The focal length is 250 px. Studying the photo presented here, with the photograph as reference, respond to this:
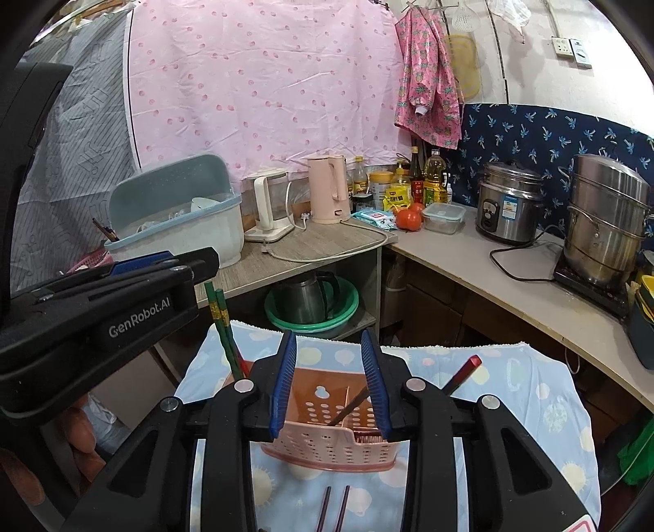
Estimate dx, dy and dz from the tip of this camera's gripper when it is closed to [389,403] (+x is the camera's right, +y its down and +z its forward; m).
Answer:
(0.019, 0.006, -0.055)

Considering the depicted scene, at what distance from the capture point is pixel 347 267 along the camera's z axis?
3.122 ft

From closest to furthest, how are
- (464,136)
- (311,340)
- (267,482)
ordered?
(267,482), (311,340), (464,136)

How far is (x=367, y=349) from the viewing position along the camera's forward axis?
4.28 inches

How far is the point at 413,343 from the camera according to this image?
3.432 ft

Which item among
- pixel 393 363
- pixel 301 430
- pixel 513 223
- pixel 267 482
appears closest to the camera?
pixel 393 363

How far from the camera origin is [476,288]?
538 mm

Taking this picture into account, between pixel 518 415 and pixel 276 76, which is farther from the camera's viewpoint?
pixel 276 76

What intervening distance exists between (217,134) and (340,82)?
1.816ft

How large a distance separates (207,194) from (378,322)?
77.8 cm

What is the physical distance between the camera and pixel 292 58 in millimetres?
686

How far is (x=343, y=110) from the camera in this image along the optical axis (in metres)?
0.902

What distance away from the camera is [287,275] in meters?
0.629

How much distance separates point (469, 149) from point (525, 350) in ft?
3.218

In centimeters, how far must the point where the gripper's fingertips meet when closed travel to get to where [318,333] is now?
70.0

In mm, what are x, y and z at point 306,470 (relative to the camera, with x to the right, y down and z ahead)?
(-30, 257, 262)

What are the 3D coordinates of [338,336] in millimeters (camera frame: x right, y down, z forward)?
(35, 219, 893)

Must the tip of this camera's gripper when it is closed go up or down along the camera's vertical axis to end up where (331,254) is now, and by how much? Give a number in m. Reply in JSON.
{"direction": "up", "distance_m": 0.093}

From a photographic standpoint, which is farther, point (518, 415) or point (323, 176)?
point (323, 176)

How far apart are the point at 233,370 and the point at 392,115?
4.004 feet

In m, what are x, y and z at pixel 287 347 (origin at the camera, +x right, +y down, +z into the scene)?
(-0.018, 0.032, 0.108)

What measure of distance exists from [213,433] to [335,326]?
2.457ft

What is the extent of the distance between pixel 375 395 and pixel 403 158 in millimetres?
1214

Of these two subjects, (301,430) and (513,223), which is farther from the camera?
(513,223)

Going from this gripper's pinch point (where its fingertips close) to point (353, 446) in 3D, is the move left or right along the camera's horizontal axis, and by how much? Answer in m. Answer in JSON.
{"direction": "right", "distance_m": 0.023}

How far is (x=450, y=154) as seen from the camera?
1.073m

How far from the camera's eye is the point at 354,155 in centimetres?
102.3
